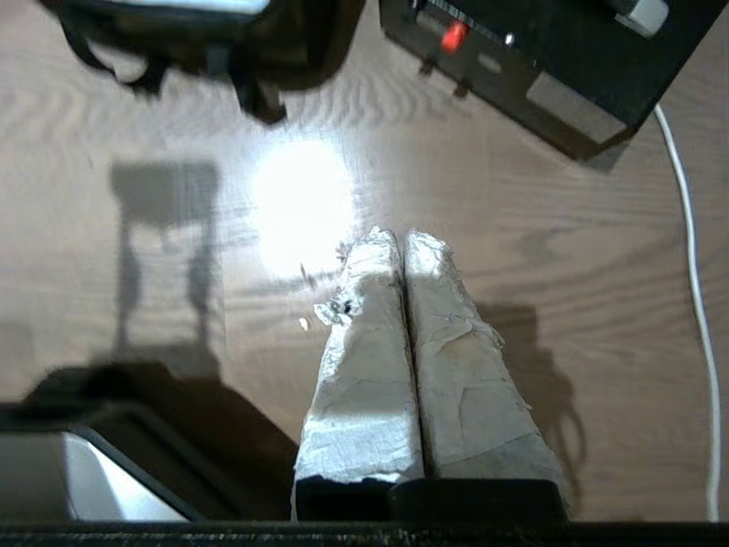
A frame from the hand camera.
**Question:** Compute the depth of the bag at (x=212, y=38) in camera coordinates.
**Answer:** 45.7 centimeters

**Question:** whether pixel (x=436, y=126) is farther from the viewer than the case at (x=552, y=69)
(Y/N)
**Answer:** Y

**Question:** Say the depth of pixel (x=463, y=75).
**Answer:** 54.1 centimeters

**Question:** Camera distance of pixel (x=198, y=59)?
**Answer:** 54.1 centimeters

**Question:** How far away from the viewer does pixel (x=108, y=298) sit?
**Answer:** 59.8 centimeters

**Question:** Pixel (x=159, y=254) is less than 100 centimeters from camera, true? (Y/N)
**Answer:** Y

